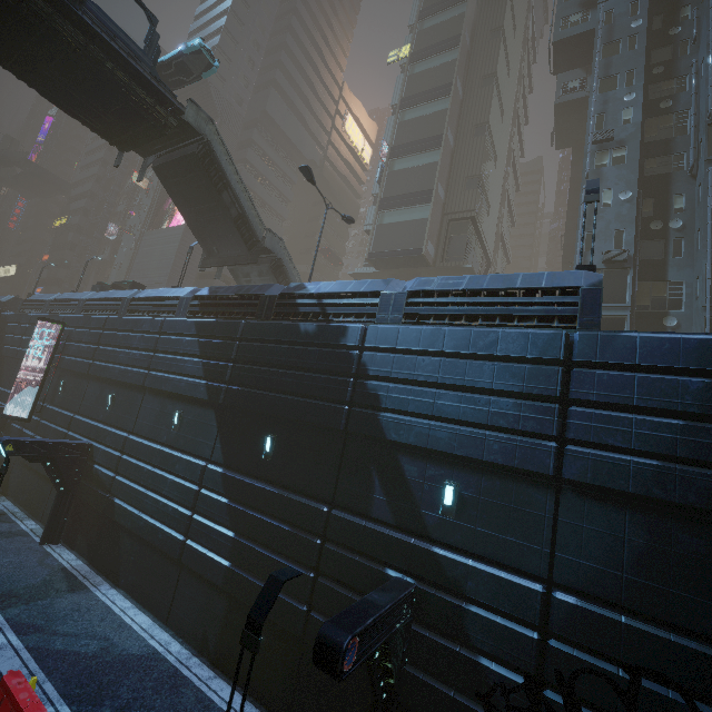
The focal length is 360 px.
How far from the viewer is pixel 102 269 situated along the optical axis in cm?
5625

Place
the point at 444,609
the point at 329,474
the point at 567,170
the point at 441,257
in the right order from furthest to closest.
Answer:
the point at 567,170 → the point at 441,257 → the point at 329,474 → the point at 444,609

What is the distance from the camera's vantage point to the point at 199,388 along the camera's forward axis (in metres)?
15.4

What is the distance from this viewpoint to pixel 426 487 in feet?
32.4

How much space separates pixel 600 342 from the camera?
856 cm

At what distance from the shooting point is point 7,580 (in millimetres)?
13977

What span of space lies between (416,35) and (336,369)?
151 ft

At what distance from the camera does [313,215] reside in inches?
2367

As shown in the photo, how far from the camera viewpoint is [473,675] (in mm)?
8070

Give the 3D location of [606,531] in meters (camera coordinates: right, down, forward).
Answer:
(5.47, 3.82, 7.76)

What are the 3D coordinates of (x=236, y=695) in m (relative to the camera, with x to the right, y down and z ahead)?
(-3.61, 10.25, 10.73)

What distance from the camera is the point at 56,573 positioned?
15.1 m

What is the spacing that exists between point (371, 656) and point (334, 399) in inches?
262

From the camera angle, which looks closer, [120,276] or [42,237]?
[120,276]

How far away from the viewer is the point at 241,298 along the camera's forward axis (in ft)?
54.4

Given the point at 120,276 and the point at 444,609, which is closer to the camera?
the point at 444,609

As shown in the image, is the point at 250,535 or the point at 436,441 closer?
the point at 436,441

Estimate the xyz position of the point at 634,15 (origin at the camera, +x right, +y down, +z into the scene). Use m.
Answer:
(19.62, -24.01, 25.06)

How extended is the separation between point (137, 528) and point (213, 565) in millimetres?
4882

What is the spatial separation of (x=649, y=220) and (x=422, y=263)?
16.2m

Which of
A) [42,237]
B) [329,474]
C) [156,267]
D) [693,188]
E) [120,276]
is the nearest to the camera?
[329,474]

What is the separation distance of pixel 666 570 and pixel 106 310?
93.2 ft

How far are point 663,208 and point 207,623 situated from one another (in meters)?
32.2
